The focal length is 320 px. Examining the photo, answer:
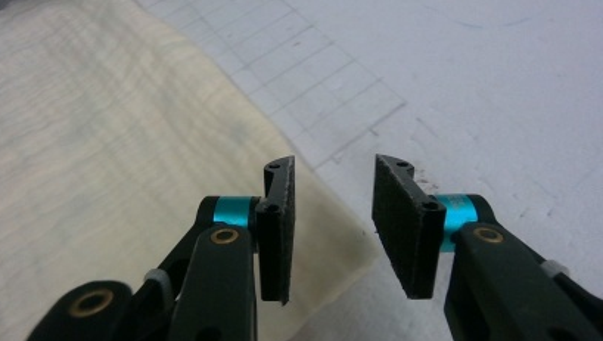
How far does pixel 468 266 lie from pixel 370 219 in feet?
0.20

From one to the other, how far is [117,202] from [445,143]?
0.16 meters

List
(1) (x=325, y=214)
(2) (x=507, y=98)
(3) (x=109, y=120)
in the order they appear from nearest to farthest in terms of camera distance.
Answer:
1. (1) (x=325, y=214)
2. (2) (x=507, y=98)
3. (3) (x=109, y=120)

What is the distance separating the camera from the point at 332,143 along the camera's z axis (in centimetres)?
15.3

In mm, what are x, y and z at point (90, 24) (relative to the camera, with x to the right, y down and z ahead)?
(-147, -102, 222)

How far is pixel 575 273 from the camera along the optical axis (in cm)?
11.5

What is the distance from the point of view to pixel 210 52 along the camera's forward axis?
19.3 cm

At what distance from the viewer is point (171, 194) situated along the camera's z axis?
0.498 ft

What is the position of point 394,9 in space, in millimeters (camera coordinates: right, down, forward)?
(55, -96, 190)

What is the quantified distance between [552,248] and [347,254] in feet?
0.25

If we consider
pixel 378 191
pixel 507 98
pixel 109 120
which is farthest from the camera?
pixel 109 120

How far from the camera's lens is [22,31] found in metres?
0.23

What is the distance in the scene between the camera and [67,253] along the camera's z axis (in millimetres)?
144

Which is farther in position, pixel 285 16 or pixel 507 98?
pixel 285 16

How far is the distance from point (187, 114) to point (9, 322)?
4.65 inches

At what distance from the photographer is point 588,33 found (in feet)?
0.54

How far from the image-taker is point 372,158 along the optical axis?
0.481ft

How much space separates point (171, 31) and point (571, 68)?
226mm

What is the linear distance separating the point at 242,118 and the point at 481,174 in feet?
0.38

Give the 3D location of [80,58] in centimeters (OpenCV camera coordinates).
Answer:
(-14.3, -7.3, 20.7)

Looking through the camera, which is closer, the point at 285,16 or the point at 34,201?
the point at 34,201

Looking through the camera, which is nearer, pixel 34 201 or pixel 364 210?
pixel 364 210

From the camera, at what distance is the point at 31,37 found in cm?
22.4
